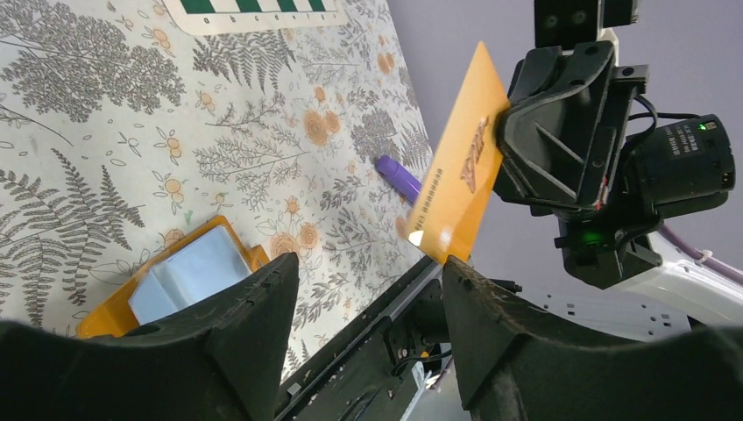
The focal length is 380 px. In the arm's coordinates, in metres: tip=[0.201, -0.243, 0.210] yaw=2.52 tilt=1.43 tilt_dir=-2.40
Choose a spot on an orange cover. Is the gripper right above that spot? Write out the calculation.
Orange cover: at (96, 324)
Spot straight below the gripper: (367, 262)
Offset right in the picture ≈ -0.030 m
Offset up in the picture ≈ -0.014 m
Picture right, in the arm's axes = (cos(yaw), sin(yaw)) = (cos(2.52), sin(2.52)) = (-0.813, 0.582)
Picture up, in the arm's axes = (-sin(yaw), cos(yaw)) = (-0.582, -0.813)
Move = offset right × picture right + offset up × picture up = -0.030 × (-0.813, 0.582) + (-0.014) × (-0.582, -0.813) = (0.033, -0.006) m
New position = tip + move = (0.201, -0.243) + (0.033, -0.006) = (0.234, -0.249) m
Distance to move = √(0.033² + (-0.006)²) = 0.034 m
Lined up (within 0.02 m)? 0.034 ≥ 0.02, so no
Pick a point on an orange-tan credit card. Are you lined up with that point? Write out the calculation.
Orange-tan credit card: at (447, 214)
Spot straight below the gripper: (367, 262)
Offset right in the picture ≈ 0.008 m
Offset up in the picture ≈ 0.015 m
Picture right, in the arm's axes = (cos(yaw), sin(yaw)) = (cos(2.52), sin(2.52)) = (-0.813, 0.582)
Picture up, in the arm's axes = (-sin(yaw), cos(yaw)) = (-0.582, -0.813)
Move = offset right × picture right + offset up × picture up = 0.008 × (-0.813, 0.582) + 0.015 × (-0.582, -0.813) = (-0.015, -0.008) m
New position = tip + move = (0.201, -0.243) + (-0.015, -0.008) = (0.186, -0.251) m
Distance to move = √((-0.015)² + (-0.008)²) = 0.017 m
Lined up (within 0.02 m)? 0.017 < 0.02, so yes
